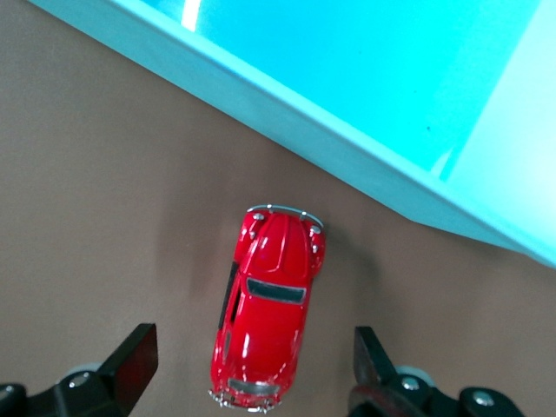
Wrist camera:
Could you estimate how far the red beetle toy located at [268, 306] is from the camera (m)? Its depth is about 0.134 meters.
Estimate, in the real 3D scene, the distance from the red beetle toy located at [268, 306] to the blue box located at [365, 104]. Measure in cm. ~12.2 centimeters
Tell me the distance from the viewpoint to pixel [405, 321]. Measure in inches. That's 7.8 inches.
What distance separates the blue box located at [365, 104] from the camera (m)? Looks like 0.187 meters.
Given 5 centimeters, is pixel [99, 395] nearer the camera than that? no
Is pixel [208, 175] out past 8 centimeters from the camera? yes
